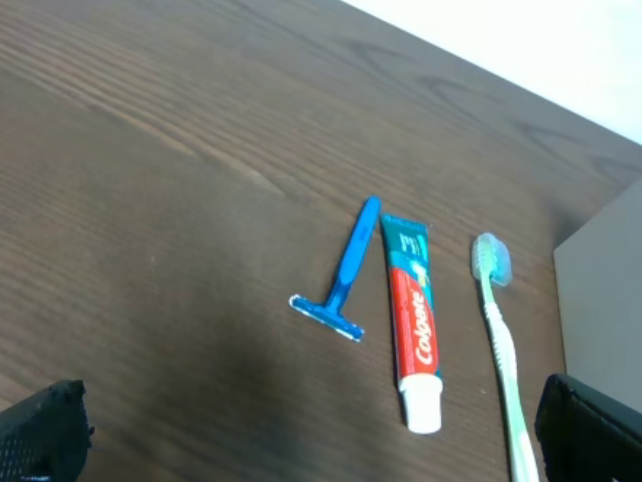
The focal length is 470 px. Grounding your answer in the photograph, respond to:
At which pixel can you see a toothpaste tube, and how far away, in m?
(412, 321), 0.269 m

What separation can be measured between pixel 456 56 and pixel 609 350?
1.321 ft

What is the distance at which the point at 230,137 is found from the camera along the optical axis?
332 millimetres

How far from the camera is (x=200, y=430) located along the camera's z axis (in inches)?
8.11

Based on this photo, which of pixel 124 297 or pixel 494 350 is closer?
pixel 124 297

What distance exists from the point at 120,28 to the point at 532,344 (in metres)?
0.384

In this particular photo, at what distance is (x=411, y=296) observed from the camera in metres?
0.279

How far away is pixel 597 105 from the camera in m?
0.584

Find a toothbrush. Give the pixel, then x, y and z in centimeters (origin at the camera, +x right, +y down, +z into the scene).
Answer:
[498, 337], at (11.1, 6.0, 30.0)

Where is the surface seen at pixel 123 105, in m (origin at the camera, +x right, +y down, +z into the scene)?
(-0.134, -0.092, 0.314)

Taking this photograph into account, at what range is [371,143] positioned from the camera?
0.390m

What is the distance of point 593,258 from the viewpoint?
13.12 inches

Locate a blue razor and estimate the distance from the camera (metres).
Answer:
[344,271], 0.286 metres

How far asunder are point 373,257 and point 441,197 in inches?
4.02

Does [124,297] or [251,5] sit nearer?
[124,297]

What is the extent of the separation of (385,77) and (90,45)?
26.7 cm

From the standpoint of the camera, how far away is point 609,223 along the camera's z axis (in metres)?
0.334

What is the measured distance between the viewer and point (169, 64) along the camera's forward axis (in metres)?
0.360

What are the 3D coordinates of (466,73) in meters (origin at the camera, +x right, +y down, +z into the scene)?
(0.167, -0.193, 0.547)

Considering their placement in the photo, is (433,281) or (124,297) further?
(433,281)
